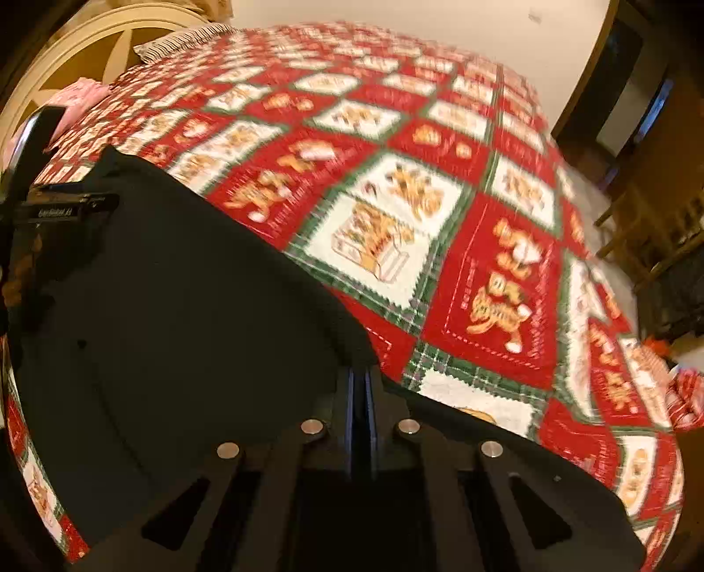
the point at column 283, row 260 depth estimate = 6.3 in.
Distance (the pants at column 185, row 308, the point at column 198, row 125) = 11.4 in.
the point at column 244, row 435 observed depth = 4.5 in.
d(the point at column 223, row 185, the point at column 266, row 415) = 7.6 in.
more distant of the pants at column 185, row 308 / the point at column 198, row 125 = The point at column 198, row 125.
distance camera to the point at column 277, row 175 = 8.2 in.
